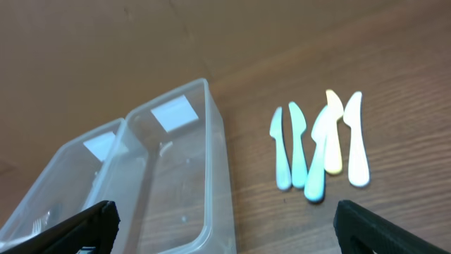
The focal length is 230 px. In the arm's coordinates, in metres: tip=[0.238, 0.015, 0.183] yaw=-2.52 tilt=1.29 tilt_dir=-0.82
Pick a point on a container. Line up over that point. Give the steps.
Container: at (162, 176)
Where the gripper would land: below the image
Error right in the image ≈ -0.224 m
Error up in the image ≈ 0.215 m
Image right, in the arm's axes = (cos(yaw), sin(yaw)) = (cos(-2.52), sin(-2.52)) = (-0.813, -0.582)
Image up, in the arm's axes = (-sin(yaw), cos(yaw)) = (0.582, -0.813)
Move = error right × image right + error up × image up = -0.224 × (-0.813, -0.582) + 0.215 × (0.582, -0.813) = (0.307, -0.044) m
Target = tip + move = (0.238, 0.015) + (0.307, -0.044) = (0.545, -0.029) m
Length of the move = √(0.307² + (-0.044)²) = 0.310 m
Already lined up (within 0.02 m)? 0.310 ≥ 0.02, so no
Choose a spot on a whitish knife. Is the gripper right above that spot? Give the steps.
Whitish knife: at (298, 119)
Where the gripper would land: below the image
Error right in the image ≈ 0.047 m
Error up in the image ≈ 0.251 m
Image right, in the arm's axes = (cos(yaw), sin(yaw)) = (cos(-2.52), sin(-2.52)) = (-0.813, -0.582)
Image up, in the arm's axes = (-sin(yaw), cos(yaw)) = (0.582, -0.813)
Move = error right × image right + error up × image up = 0.047 × (-0.813, -0.582) + 0.251 × (0.582, -0.813) = (0.108, -0.231) m
Target = tip + move = (0.238, 0.015) + (0.108, -0.231) = (0.346, -0.216) m
Length of the move = √(0.108² + (-0.231)²) = 0.255 m
Lined up (within 0.02 m)? 0.255 ≥ 0.02, so no
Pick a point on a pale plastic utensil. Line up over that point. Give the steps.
Pale plastic utensil: at (282, 166)
Where the gripper would land: below the image
Error right in the image ≈ 0.004 m
Error up in the image ≈ 0.162 m
Image right, in the arm's axes = (cos(yaw), sin(yaw)) = (cos(-2.52), sin(-2.52)) = (-0.813, -0.582)
Image up, in the arm's axes = (-sin(yaw), cos(yaw)) = (0.582, -0.813)
Move = error right × image right + error up × image up = 0.004 × (-0.813, -0.582) + 0.162 × (0.582, -0.813) = (0.091, -0.134) m
Target = tip + move = (0.238, 0.015) + (0.091, -0.134) = (0.329, -0.119) m
Length of the move = √(0.091² + (-0.134)²) = 0.162 m
Already lined up (within 0.02 m)? 0.162 ≥ 0.02, so no
